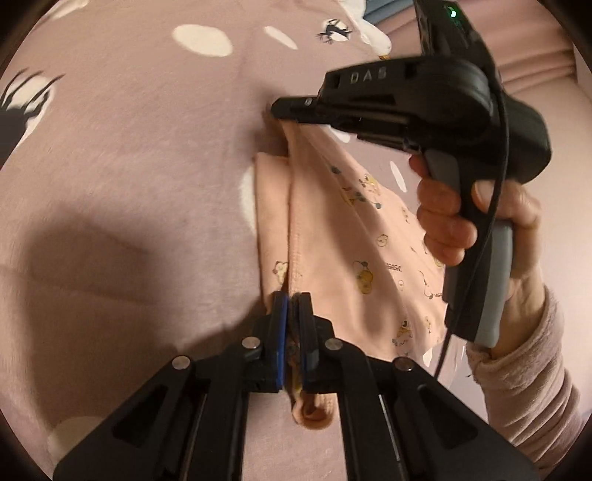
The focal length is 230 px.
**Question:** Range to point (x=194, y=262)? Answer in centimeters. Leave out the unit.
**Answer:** 9.1

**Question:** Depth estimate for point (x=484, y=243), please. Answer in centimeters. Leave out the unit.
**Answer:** 8.9

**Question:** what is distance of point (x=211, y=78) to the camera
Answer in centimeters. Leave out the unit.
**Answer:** 12.8

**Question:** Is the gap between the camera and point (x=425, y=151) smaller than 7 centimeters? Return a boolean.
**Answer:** false

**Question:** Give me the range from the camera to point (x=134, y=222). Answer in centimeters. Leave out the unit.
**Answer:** 7.6

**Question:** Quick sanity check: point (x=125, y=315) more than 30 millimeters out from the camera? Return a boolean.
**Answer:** true

